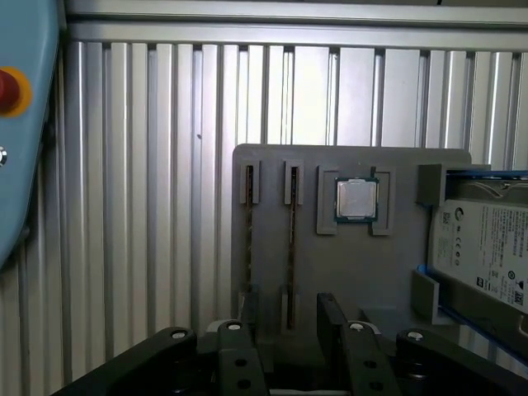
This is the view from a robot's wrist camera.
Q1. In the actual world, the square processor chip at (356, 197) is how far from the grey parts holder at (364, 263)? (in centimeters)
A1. about 6.0 cm

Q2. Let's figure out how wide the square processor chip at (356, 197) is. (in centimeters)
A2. about 3.5 cm

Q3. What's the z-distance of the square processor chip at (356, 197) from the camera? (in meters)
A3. about 0.269 m

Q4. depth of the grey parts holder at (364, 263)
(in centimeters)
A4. about 28.4 cm

